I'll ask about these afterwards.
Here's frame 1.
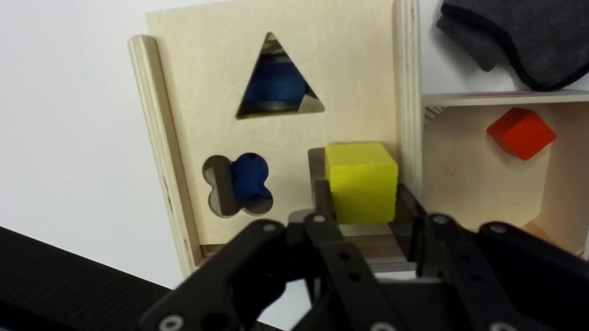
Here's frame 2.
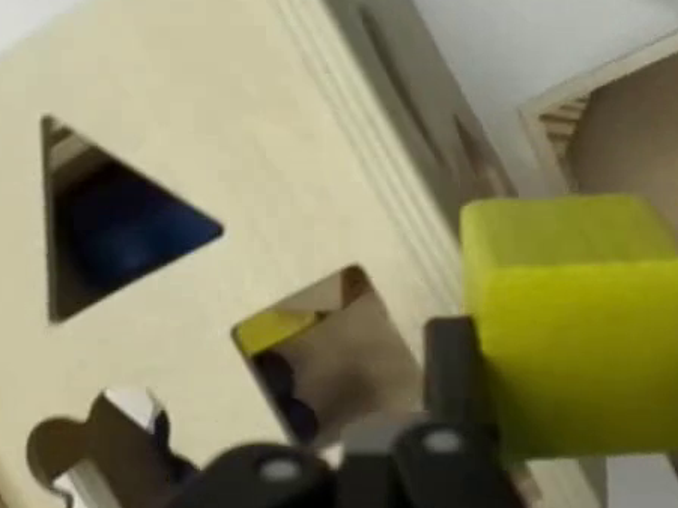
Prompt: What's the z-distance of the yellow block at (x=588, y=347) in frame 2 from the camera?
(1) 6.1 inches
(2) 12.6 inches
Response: 1

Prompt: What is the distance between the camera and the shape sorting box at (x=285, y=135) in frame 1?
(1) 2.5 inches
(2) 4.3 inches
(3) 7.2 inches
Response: 3

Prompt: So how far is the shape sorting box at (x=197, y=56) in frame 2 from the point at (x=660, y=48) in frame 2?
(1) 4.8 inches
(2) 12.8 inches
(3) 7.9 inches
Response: 1

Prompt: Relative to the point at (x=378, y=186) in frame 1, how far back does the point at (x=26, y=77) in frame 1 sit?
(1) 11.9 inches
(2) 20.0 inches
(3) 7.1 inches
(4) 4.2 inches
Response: 3

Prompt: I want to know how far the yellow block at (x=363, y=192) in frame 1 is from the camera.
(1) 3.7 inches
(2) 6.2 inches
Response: 2

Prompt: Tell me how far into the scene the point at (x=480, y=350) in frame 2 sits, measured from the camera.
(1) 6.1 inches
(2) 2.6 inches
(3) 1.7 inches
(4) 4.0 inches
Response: 1

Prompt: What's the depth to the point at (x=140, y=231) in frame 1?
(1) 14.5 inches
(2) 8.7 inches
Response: 1

